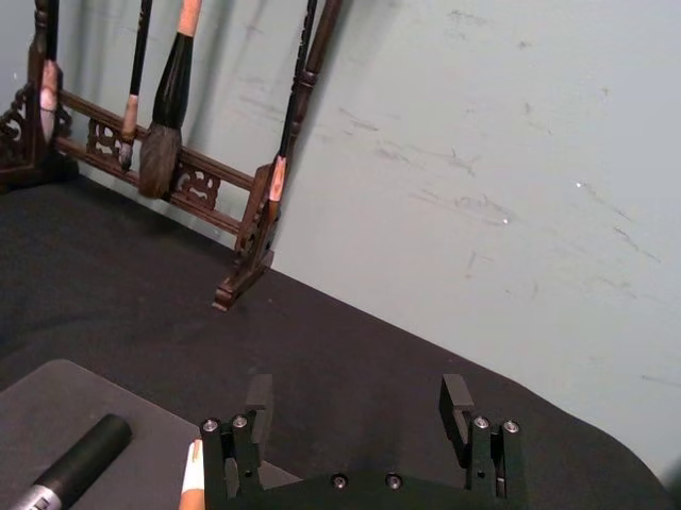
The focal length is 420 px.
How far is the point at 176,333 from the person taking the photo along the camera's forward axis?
32.4cm

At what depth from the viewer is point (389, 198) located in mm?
388

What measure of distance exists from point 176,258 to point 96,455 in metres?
0.221

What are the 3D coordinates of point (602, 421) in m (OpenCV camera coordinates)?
(0.256, 0.161, 0.401)

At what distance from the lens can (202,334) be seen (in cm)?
33.3

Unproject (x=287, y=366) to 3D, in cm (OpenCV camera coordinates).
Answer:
(-4.0, 8.9, 33.4)

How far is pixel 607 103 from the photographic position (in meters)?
0.315

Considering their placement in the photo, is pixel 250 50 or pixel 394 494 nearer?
pixel 394 494

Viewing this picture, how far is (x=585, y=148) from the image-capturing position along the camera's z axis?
1.080ft

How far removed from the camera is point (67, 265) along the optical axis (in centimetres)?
34.6

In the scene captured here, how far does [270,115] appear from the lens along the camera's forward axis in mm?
395

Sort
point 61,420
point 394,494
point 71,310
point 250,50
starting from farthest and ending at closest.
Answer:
point 250,50, point 71,310, point 61,420, point 394,494

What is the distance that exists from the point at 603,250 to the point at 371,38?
0.264 m

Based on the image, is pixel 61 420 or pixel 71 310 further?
pixel 71 310

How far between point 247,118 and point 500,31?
0.759ft

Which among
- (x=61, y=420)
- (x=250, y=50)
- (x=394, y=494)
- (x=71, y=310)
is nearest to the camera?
(x=394, y=494)

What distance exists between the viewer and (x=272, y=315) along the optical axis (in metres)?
0.384

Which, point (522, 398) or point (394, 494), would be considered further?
point (522, 398)

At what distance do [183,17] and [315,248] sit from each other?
22.8 cm

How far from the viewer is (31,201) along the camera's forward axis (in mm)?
405

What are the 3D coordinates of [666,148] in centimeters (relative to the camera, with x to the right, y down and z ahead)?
(24.8, -8.1, 31.4)

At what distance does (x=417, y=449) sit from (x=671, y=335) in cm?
24.8

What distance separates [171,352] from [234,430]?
0.628 ft
